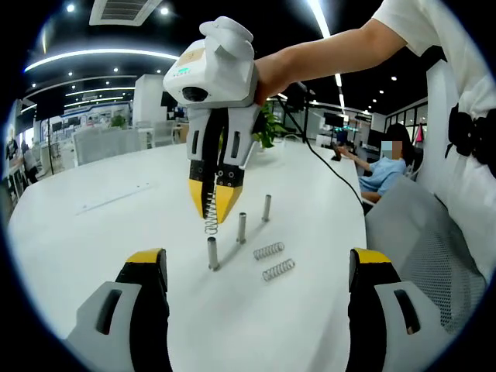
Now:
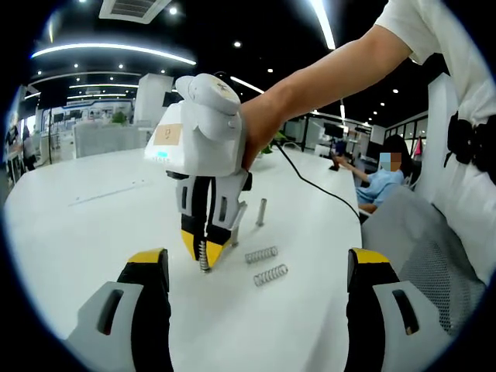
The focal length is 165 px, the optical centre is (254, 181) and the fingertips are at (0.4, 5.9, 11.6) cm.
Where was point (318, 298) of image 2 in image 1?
[324, 292]
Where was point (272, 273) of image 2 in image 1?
[280, 268]
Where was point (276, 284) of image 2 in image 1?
[284, 279]
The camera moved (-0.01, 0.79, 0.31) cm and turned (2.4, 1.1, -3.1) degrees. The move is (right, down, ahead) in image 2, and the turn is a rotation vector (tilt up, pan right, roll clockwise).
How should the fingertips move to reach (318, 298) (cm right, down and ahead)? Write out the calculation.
In image 1: (324, 292)
Lens distortion: too large to triangulate
Depth by eye: about 17.2 cm
Right of the camera: about 8.9 cm
Down from the camera: about 16.2 cm
Offset = (right, down, depth) - fingertips = (8.9, 16.2, 17.2) - (0.4, 5.9, 11.6) = (8.5, 10.3, 5.6) cm
Is that point where the fingertips would close? no
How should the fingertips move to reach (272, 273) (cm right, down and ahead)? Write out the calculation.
In image 1: (280, 268)
Lens distortion: too large to triangulate
Depth by eye: about 21.6 cm
Right of the camera: about 2.6 cm
Down from the camera: about 13.6 cm
Offset = (right, down, depth) - fingertips = (2.6, 13.6, 21.6) - (0.4, 5.9, 11.6) = (2.2, 7.7, 10.0) cm
Is that point where the fingertips would close? no
